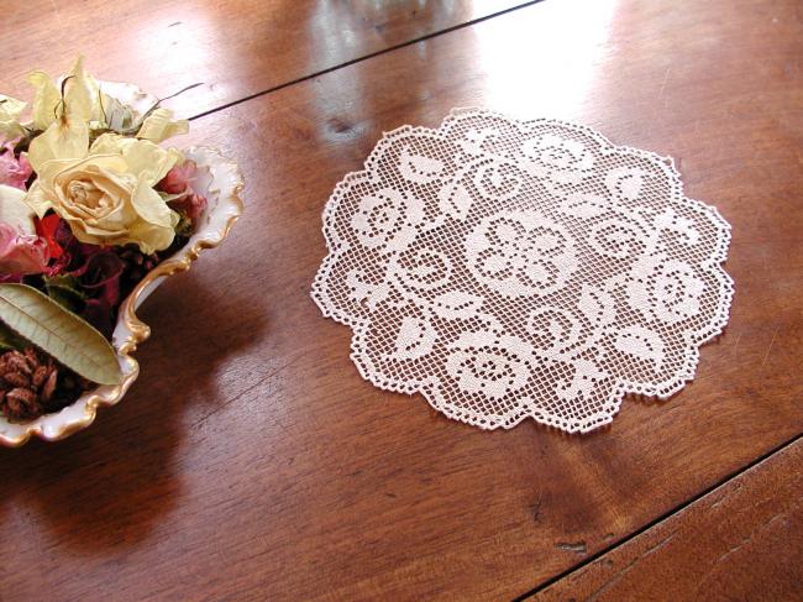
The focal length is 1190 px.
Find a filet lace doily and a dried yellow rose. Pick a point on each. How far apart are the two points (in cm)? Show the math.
Filet lace doily: at (520, 270), depth ≈ 64.0 cm
Dried yellow rose: at (106, 189), depth ≈ 54.4 cm
Difference in the image plane ≈ 20.2 cm
Depth difference = 64.0 - 54.4 = 9.6 cm
Straight-line distance = sqrt(difference in the image plane^2 + depth difference^2) = sqrt(20.2^2 + 9.6^2) = 22.4 cm
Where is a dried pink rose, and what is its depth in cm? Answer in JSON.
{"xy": [184, 189], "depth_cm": 58.6}
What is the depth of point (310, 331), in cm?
61.4
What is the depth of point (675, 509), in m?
0.566
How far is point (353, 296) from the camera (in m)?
0.627
